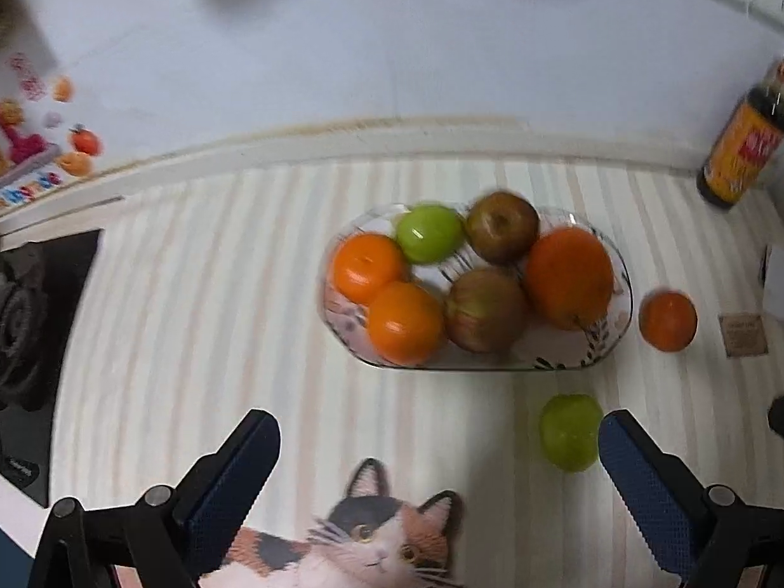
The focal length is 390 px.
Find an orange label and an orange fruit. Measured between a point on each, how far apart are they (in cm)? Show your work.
Orange label: pixel (750, 141), depth ≈ 29.8 cm
Orange fruit: pixel (569, 272), depth ≈ 27.5 cm
Gap across the image ≈ 29.0 cm
Depth gap = 29.8 - 27.5 = 2.3 cm
Total distance = √(gap across the image² + depth gap²) = √(29.0² + 2.3²) = 29.1 cm
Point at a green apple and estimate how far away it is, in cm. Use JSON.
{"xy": [569, 418], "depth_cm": 25.8}
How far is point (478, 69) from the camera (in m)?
0.332
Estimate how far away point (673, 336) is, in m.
0.290
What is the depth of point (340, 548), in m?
0.257
